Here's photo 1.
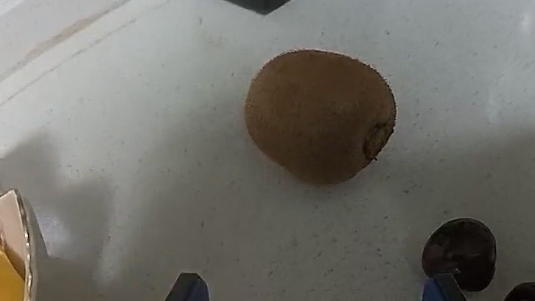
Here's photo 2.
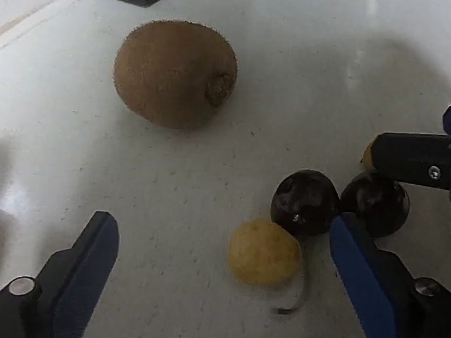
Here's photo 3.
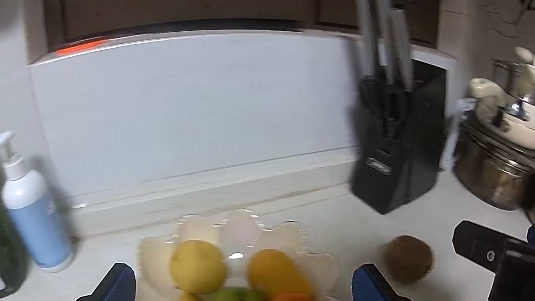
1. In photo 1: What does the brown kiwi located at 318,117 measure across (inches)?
2.4
